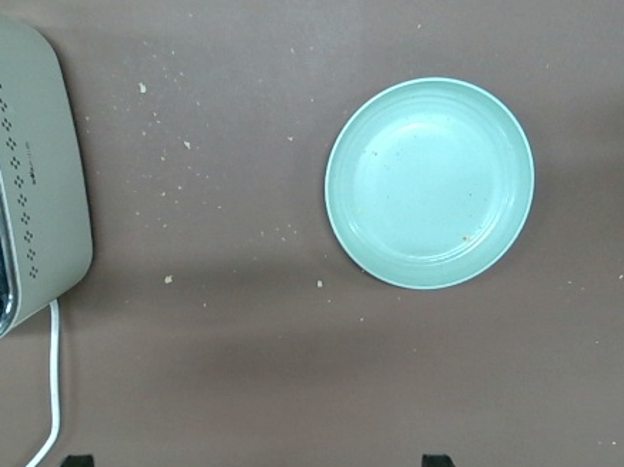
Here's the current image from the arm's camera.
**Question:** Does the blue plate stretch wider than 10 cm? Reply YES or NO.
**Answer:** YES

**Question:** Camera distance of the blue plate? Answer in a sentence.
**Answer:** The estimated depth of the blue plate from the camera is 53.0 cm.

